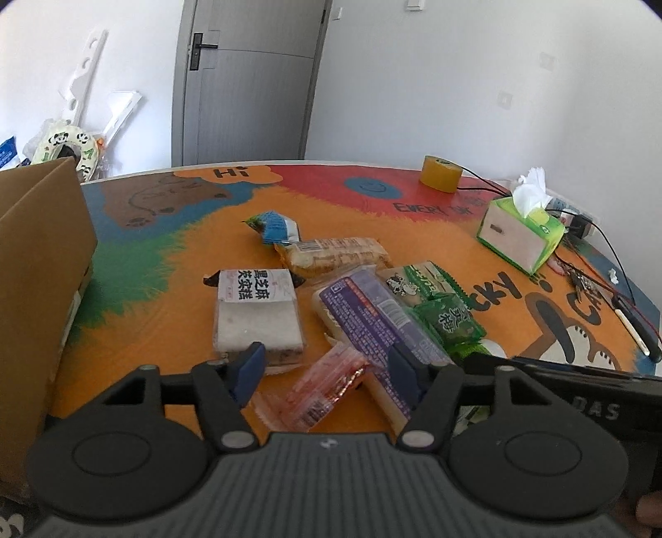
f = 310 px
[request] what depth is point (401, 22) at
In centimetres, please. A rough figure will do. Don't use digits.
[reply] Ninety-seven centimetres
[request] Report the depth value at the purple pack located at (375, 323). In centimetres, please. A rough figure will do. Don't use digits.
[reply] Eighteen centimetres
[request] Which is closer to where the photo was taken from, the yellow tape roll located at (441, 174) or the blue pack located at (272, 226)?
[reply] The blue pack
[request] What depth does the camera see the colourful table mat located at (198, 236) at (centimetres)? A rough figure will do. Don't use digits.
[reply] Twenty-eight centimetres
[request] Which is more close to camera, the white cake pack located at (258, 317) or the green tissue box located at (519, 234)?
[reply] The white cake pack
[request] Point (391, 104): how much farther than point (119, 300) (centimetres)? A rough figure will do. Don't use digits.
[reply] Ninety-seven centimetres
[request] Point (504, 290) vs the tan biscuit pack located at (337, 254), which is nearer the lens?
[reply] The tan biscuit pack located at (337, 254)
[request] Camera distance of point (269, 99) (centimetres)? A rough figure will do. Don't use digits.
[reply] One hundred sixty-five centimetres
